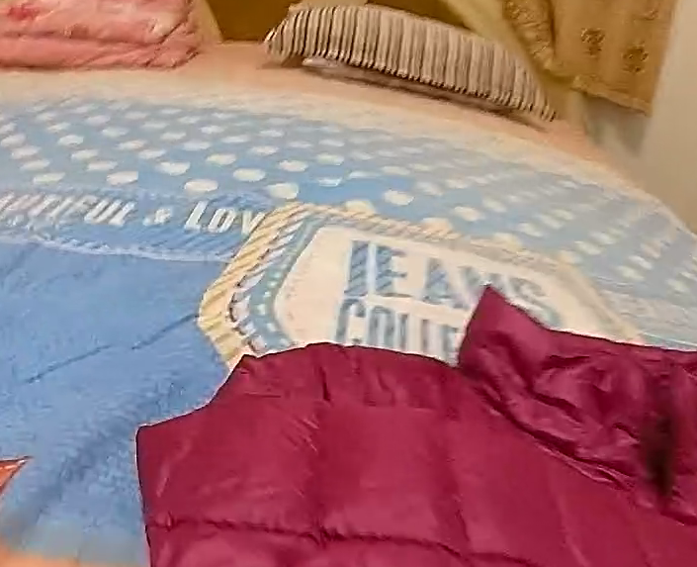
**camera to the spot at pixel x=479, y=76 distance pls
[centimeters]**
~133.2 cm

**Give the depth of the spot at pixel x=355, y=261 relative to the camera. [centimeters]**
~47.8 cm

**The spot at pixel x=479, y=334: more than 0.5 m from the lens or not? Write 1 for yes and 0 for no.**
0

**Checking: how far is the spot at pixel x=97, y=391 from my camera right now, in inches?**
~11.2 in

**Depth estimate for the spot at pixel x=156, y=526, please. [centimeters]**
~19.0 cm

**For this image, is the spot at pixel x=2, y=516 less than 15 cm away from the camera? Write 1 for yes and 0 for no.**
0

